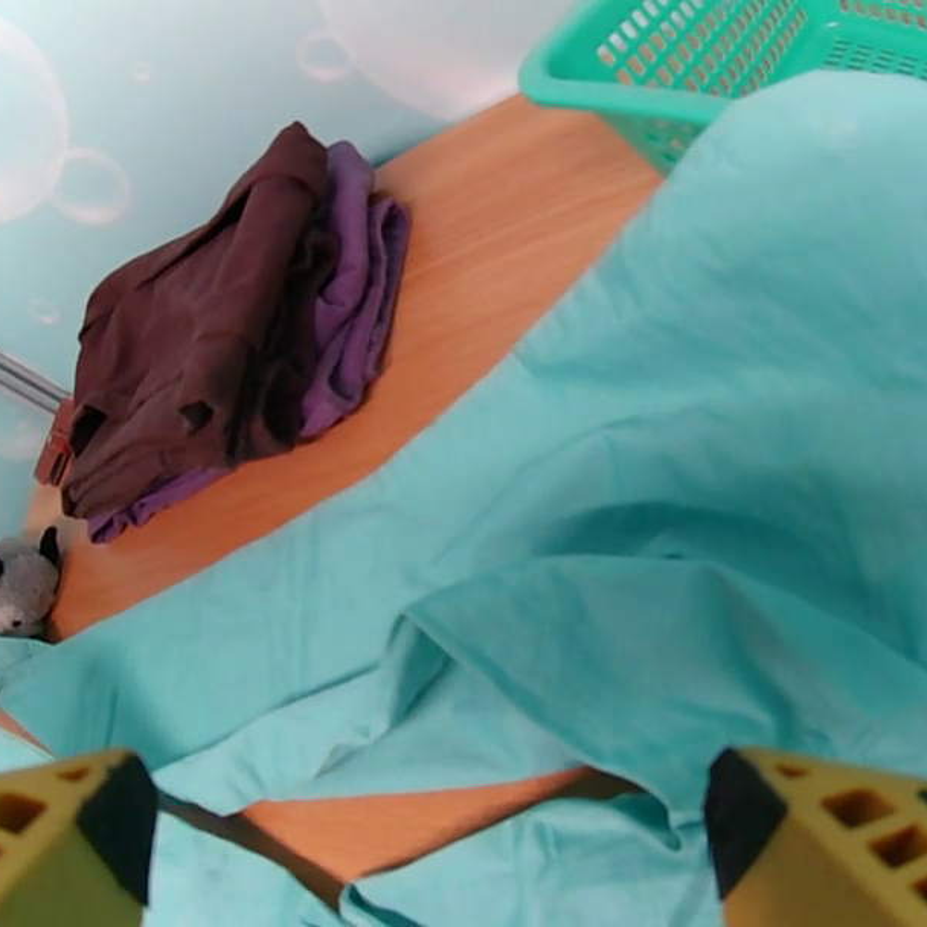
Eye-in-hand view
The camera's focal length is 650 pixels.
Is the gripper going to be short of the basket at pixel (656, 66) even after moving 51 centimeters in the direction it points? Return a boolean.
false
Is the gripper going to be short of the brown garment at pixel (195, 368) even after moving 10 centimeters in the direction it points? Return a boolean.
true
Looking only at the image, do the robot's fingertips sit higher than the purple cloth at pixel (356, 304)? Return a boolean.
false
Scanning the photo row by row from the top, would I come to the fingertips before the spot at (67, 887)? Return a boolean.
true
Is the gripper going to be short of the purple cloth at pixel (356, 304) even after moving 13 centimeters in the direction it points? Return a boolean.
true
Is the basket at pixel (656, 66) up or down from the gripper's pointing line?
up
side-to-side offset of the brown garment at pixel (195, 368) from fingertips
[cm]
left: 11.5 centimeters
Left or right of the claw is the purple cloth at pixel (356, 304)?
left
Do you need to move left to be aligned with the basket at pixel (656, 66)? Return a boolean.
false
